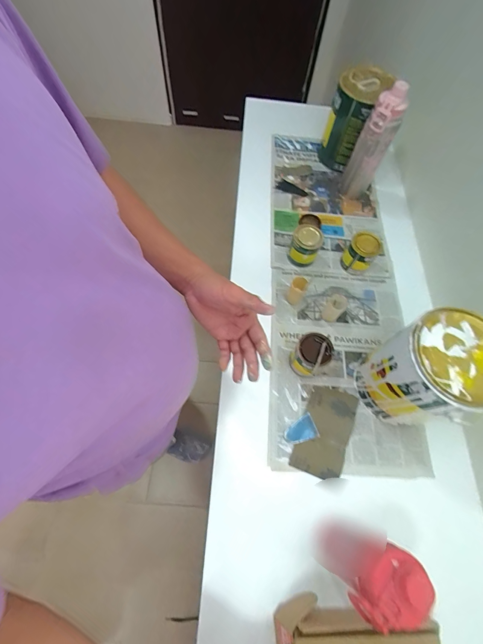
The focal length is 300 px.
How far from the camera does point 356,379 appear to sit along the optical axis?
618 mm

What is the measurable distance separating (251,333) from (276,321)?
251 mm

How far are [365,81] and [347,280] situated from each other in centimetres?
47.9

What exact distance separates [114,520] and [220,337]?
3.832ft

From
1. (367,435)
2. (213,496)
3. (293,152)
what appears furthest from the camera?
(293,152)

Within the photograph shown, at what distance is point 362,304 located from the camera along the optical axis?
70.3 cm

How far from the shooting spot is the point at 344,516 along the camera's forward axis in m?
0.515

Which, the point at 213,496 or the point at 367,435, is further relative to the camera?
the point at 367,435

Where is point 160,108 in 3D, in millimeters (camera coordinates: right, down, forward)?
(-502, -1328, 1846)

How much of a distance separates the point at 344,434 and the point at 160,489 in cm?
93.5

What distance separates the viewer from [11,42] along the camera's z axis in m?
0.201

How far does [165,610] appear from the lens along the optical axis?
3.334ft

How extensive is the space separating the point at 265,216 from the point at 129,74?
1.566 m

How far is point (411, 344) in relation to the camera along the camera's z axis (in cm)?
44.4

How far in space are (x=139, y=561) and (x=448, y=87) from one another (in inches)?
59.56

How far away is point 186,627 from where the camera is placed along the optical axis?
3.241 feet

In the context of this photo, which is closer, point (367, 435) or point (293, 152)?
point (367, 435)

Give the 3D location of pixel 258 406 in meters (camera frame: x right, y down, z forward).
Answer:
(0.033, 0.167, 0.588)

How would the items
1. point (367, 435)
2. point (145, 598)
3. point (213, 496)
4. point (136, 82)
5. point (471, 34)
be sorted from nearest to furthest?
1. point (471, 34)
2. point (213, 496)
3. point (367, 435)
4. point (145, 598)
5. point (136, 82)

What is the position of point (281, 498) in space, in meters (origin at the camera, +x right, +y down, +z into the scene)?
(0.072, 0.315, 0.528)

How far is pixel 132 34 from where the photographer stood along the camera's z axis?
1.569m

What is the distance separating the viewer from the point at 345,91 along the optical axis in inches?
28.43

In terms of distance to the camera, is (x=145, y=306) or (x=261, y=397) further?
(x=261, y=397)
